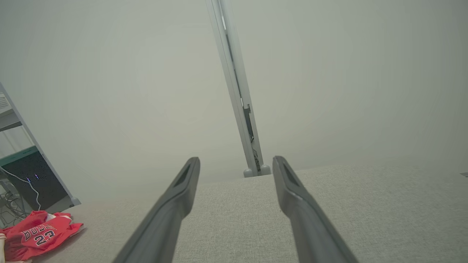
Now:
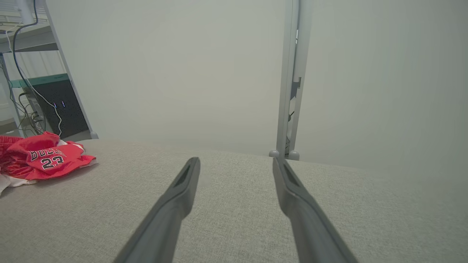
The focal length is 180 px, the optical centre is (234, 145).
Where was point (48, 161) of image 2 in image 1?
[41, 238]
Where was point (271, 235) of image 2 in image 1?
[236, 246]
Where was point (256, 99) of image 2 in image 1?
[218, 131]
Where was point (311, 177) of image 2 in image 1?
[269, 188]
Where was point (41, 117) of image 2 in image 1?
[16, 196]
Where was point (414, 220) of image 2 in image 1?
[344, 201]
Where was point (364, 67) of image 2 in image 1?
[295, 85]
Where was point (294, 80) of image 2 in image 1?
[244, 106]
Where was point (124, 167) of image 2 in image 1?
[111, 225]
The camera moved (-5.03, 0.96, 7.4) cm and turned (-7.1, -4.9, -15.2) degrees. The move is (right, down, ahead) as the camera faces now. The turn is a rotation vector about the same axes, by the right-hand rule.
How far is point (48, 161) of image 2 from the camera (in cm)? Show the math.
Same point in image 1: (41, 238)
Lens distortion: too large to triangulate
Depth ≈ 32.6 cm
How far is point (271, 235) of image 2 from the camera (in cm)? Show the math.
Same point in image 1: (236, 246)
Lens distortion: small
Without the rotation = (236, 246) rotated by (7.1, 4.9, 15.2) degrees = (229, 218)
Shift in x = 229 - 271 = -42 px
Pixels from centre = 229 - 234 = -5 px
Depth = (focal length × move right - pixels from centre × move ahead) / shift = (180 × (-5.03) - (-5) × 7.4) / (-42) = (-905.4 - (-37)) / (-42) = -868.4 / (-42) = 20.7 cm
